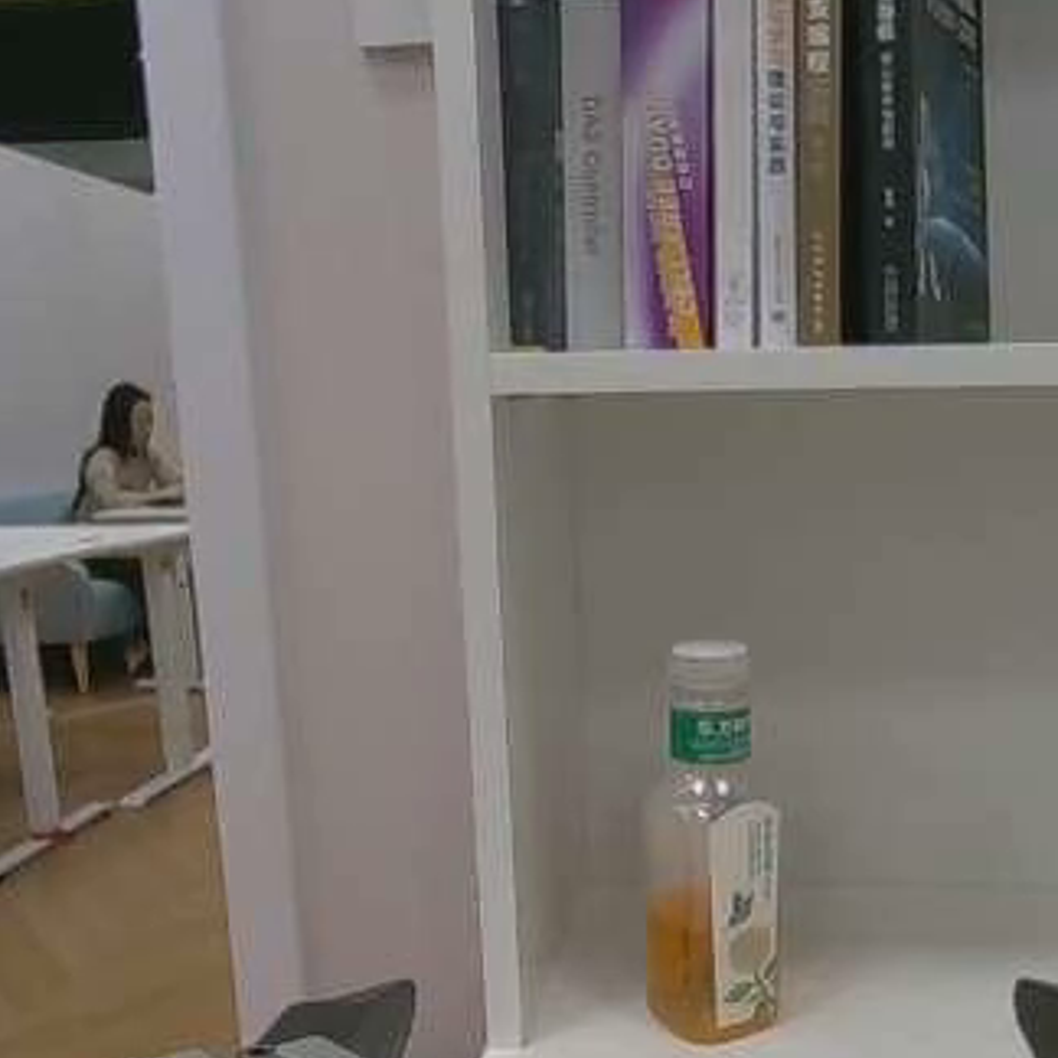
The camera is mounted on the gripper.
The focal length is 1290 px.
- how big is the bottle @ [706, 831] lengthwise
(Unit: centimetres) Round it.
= 20
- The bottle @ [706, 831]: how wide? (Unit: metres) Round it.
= 0.06
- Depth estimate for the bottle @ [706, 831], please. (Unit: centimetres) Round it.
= 63
